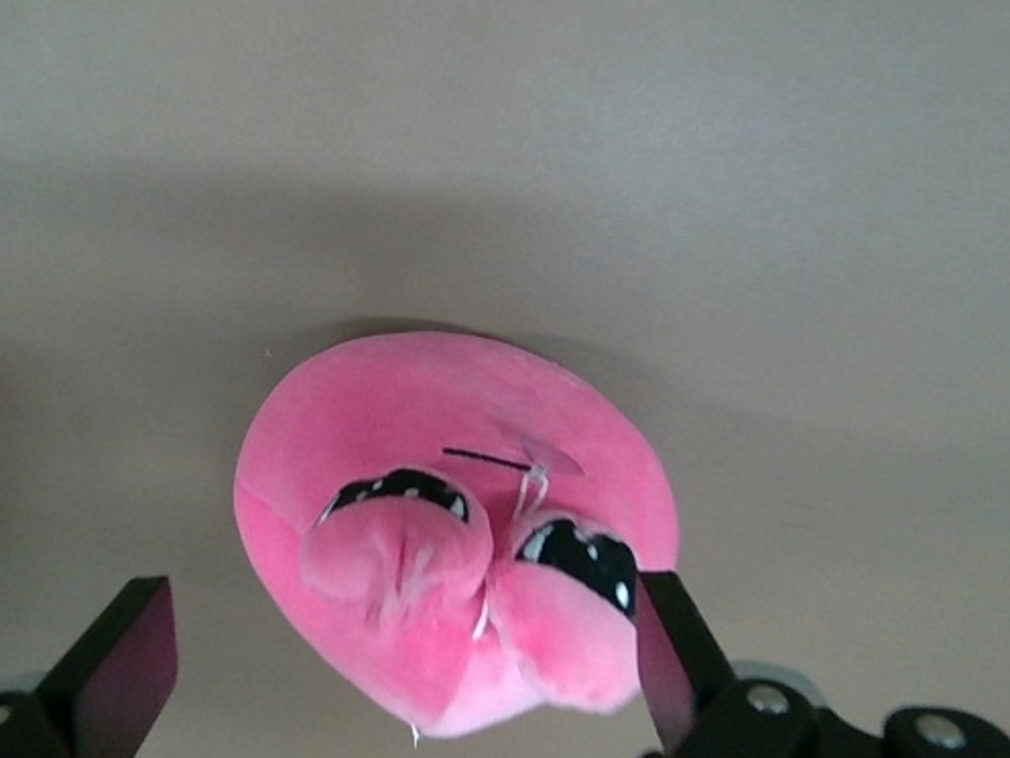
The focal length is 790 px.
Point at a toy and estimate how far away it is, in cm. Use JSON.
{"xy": [456, 513], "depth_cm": 24.5}
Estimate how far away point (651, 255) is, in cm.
38.0
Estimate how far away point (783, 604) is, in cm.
40.4
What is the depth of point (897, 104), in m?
0.36
